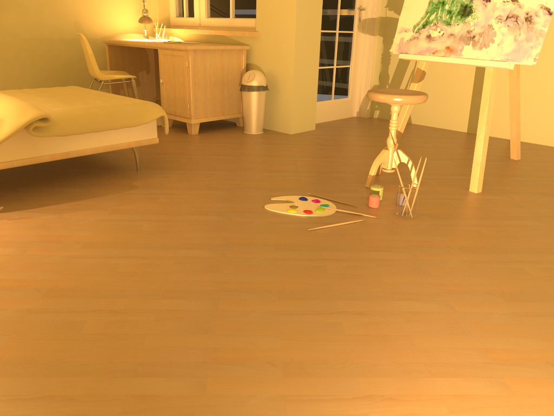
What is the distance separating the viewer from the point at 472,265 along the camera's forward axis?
6.36 ft

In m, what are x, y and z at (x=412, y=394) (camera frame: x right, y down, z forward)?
(0.35, 0.48, 1.24)

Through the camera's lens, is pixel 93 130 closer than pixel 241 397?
No

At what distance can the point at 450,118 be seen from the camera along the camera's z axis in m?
4.66

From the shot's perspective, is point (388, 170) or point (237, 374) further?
point (388, 170)

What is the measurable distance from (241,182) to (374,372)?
1744mm

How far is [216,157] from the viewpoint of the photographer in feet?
11.2

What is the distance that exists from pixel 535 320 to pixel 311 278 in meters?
0.76

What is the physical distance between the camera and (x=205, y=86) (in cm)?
409

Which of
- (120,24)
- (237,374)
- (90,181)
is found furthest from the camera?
(120,24)

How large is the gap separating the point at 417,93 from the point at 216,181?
4.25 ft

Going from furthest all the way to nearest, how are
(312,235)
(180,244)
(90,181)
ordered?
(90,181) > (312,235) > (180,244)

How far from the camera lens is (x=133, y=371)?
4.22 ft

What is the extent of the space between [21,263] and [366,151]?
2597 mm

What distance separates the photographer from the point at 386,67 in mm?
4991

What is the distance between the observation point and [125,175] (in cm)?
294

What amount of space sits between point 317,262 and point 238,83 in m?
2.83

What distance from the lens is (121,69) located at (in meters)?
4.87

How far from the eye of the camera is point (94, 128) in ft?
8.66

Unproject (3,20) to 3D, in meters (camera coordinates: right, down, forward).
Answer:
(-2.36, -1.61, 4.14)

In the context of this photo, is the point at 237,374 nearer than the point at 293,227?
Yes

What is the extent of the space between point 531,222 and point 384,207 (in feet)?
2.37

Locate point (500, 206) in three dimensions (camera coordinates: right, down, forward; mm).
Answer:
(1222, -7, 2620)
